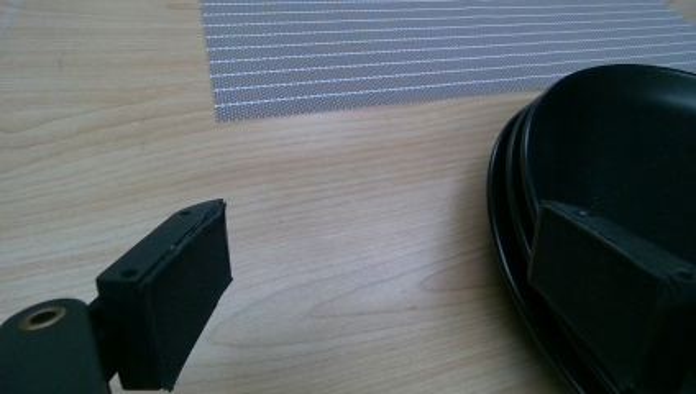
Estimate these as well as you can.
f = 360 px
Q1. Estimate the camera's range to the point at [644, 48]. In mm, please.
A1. 310 millimeters

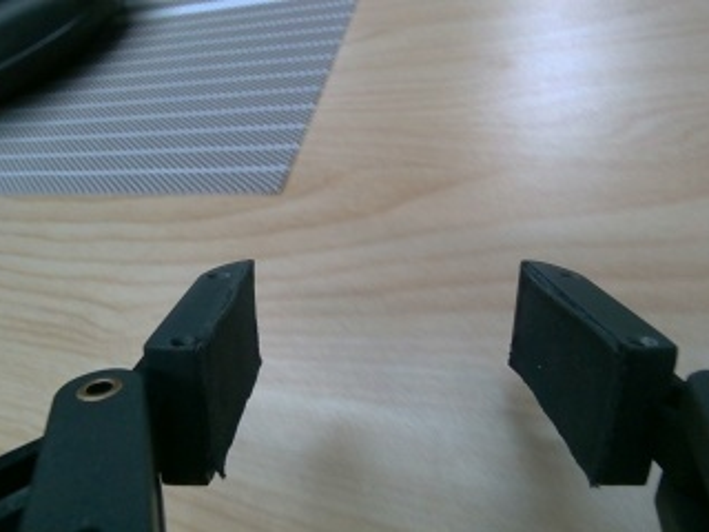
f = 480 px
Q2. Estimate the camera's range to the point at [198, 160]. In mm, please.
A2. 201 millimeters

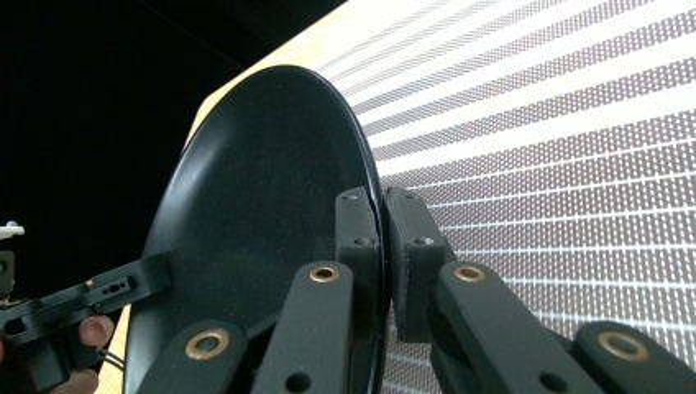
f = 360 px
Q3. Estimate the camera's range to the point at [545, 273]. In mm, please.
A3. 141 millimeters

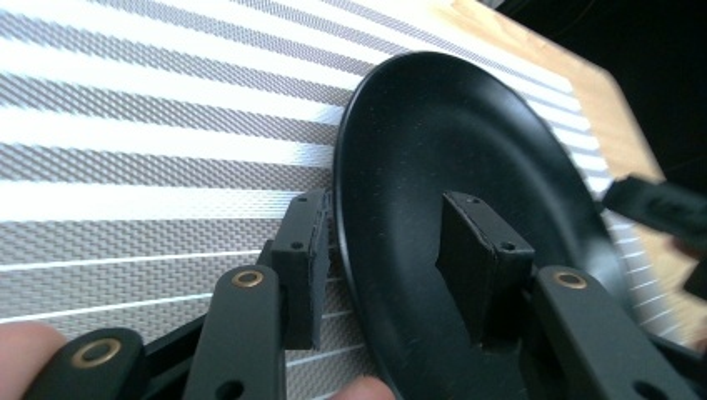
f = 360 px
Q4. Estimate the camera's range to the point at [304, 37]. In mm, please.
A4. 178 millimeters

